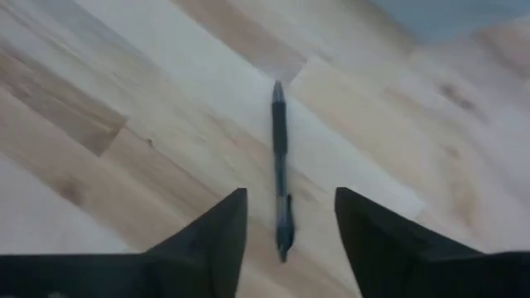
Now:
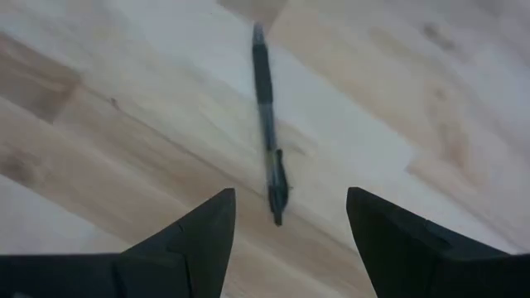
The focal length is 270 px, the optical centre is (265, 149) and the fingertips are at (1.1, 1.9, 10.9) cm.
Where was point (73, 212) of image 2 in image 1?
[110, 230]
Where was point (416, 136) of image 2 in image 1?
[425, 190]
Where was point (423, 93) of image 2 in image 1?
[433, 150]
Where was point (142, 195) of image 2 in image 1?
[167, 222]
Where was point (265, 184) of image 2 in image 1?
[274, 223]
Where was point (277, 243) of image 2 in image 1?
[282, 277]
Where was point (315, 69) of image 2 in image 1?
[331, 125]
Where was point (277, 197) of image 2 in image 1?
[284, 236]
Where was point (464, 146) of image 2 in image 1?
[474, 203]
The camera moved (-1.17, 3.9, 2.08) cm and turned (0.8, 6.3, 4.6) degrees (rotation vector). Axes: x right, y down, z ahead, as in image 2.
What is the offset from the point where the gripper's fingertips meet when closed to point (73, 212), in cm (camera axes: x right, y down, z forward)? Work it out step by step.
In image 1: (110, 230)
Lens distortion: small
Without the rotation = (110, 230) rotated by (-0.8, -6.3, -4.6) degrees = (75, 255)
Parallax in y = 255 - 212 = 43 px
Pixels from centre = 255 - 149 = 106 px
Depth = (focal length * move down - pixels from centre * move ahead) / parallax = (270 * 3.9 - 106 * 2.08) / 43 = (1053 - 220.48) / 43 = 832.52 / 43 = 19.4 cm
Right of the camera ~ -14.1 cm
Down from the camera ~ 4.5 cm
From the fingertips = (right, down, depth) - fingertips = (-14.1, 4.5, 19.4) - (1.1, 1.9, 10.9) = (-15.2, 2.6, 8.5) cm
If I closed now, would that point be between the fingertips? no
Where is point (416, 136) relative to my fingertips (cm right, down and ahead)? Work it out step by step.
In image 1: (425, 190)
Lens distortion: small
Without the rotation = (425, 190) rotated by (-0.8, -6.3, -4.6) degrees = (390, 180)
Parallax in y = 180 - 136 = 44 px
Pixels from centre = 180 - 149 = 31 px
Depth = (focal length * move down - pixels from centre * move ahead) / parallax = (270 * 3.9 - 31 * 2.08) / 44 = (1053 - 64.48) / 44 = 988.52 / 44 = 22.5 cm
Right of the camera ~ 12.8 cm
Down from the camera ~ -1.2 cm
From the fingertips = (right, down, depth) - fingertips = (12.8, -1.2, 22.5) - (1.1, 1.9, 10.9) = (11.7, -3.1, 11.6) cm
If I closed now, would that point be between the fingertips? no
